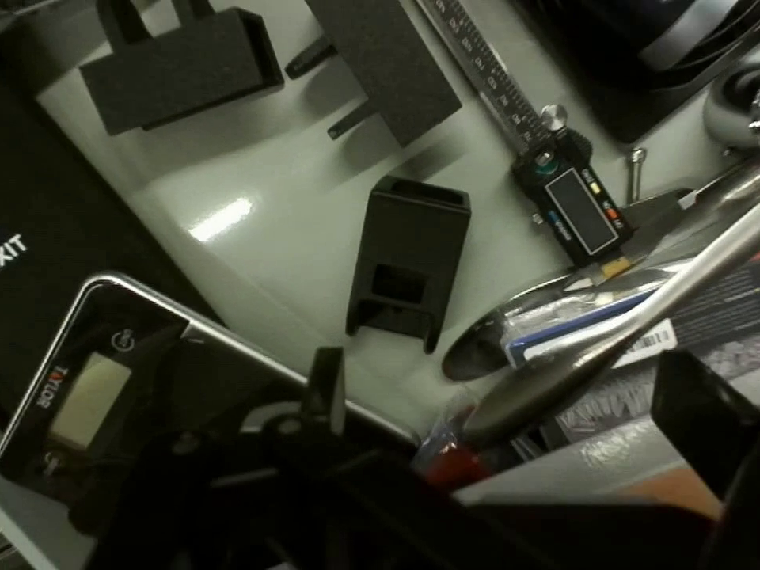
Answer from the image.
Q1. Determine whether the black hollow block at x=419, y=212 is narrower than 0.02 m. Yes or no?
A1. no

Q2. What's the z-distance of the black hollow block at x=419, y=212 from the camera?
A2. 0.247 m

